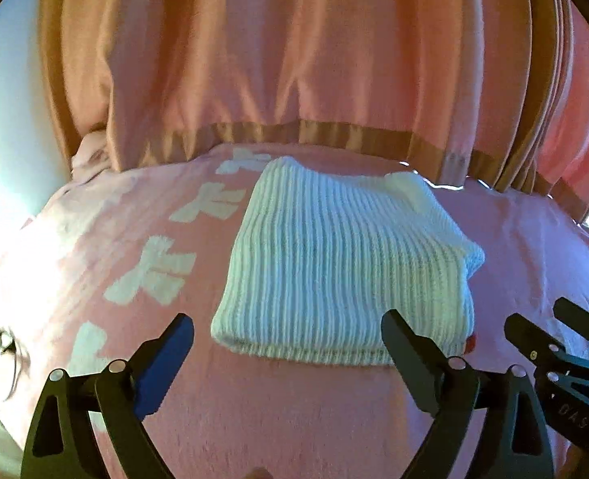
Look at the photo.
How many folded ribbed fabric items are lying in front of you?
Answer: Just one
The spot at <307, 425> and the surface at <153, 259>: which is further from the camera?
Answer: The surface at <153, 259>
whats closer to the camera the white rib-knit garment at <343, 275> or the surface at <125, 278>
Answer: The white rib-knit garment at <343, 275>
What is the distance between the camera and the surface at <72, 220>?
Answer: Around 0.321 m
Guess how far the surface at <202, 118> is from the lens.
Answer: Around 0.413 m
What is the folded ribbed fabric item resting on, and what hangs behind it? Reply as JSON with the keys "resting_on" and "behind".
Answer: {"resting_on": "a flat pinkish surface with pale patches", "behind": "a curtain-like hanging cloth"}
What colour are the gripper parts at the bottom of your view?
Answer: Black
